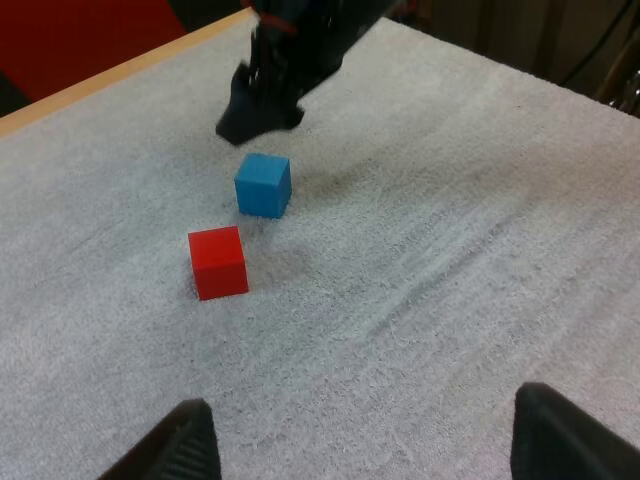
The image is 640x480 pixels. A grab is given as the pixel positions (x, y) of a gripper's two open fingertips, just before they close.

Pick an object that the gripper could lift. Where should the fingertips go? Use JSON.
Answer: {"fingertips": [[182, 279], [257, 264]]}

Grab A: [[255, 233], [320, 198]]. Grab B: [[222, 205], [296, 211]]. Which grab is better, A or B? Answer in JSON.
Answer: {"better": "B", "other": "slips"}

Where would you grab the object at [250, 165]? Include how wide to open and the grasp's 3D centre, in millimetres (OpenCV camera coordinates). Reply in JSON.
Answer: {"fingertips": [[232, 211], [296, 178]], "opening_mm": 70, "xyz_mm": [-61, -51, 551]}

